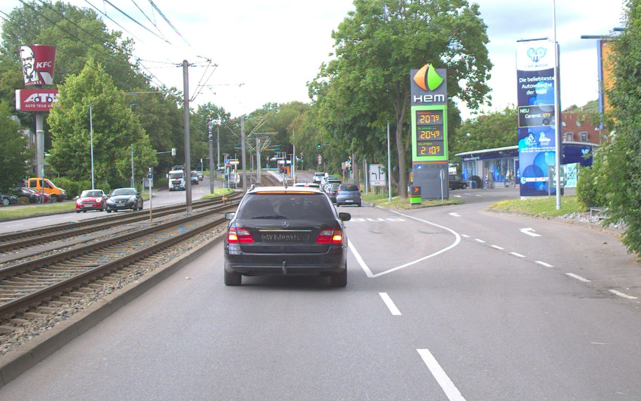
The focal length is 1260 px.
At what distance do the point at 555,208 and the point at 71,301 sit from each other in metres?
34.5

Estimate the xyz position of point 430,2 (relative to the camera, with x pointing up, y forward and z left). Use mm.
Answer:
(11351, 72408, -6336)

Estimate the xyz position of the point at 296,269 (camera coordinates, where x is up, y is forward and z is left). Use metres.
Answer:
(-0.91, 16.72, 0.33)

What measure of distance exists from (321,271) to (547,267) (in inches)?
285

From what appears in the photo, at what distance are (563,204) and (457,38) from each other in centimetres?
2437

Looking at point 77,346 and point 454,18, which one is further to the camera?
point 454,18

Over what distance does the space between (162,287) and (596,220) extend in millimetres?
22728

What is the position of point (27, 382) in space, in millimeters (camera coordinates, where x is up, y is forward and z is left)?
(-1363, 9475, 2212)

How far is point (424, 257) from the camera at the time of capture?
83.5 ft

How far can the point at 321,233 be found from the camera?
55.4 feet

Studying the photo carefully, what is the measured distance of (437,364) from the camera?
10613 mm

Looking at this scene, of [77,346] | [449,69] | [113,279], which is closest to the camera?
[77,346]

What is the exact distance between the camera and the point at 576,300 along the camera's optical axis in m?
16.8

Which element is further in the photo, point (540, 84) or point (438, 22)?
point (438, 22)

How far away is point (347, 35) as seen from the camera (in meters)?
73.9

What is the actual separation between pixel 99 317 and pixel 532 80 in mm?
48583

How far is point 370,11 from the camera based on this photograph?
72.9 m

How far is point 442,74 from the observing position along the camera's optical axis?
7174 centimetres

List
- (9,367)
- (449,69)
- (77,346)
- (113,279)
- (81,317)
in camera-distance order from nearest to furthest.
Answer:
(9,367), (77,346), (81,317), (113,279), (449,69)

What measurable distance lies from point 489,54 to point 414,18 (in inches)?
195

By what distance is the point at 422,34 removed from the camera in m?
72.4

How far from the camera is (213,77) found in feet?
198

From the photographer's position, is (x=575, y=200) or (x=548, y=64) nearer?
(x=575, y=200)
